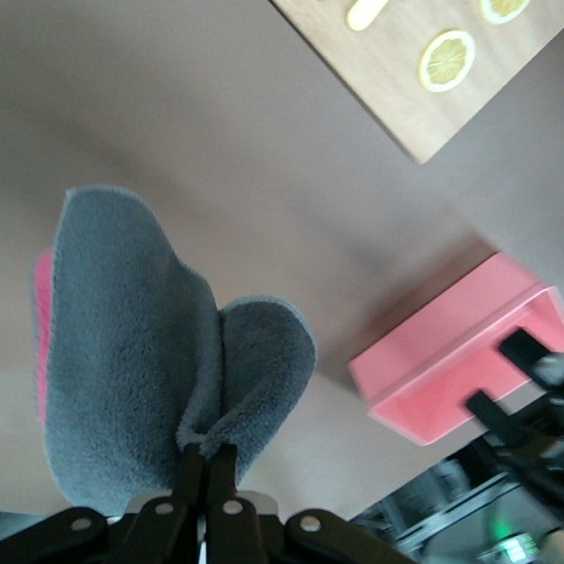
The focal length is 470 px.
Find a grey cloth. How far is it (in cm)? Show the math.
Pixel: (155, 372)
Opposite edges: (50, 347), (315, 362)
Apparent size = √((315 - 50)² + (362 - 347)²) = 265 px
Real size ≈ 9.8 cm
Distance = focal length × real size / apparent size = 470 × 9.8 / 265 = 17.4 cm
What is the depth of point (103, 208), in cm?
18.4
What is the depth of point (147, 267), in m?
0.184
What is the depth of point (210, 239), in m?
0.570
